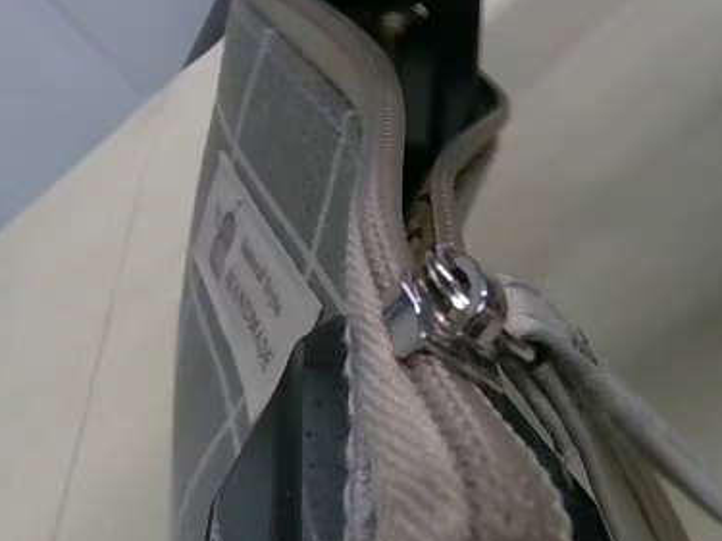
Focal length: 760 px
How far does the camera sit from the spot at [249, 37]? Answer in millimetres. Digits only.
143
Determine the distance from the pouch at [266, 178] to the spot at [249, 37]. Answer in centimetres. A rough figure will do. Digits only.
3
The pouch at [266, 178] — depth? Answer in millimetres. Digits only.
133
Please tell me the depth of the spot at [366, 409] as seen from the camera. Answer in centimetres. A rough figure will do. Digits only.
6
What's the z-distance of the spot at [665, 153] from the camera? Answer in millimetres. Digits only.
212
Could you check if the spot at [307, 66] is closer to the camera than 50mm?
no
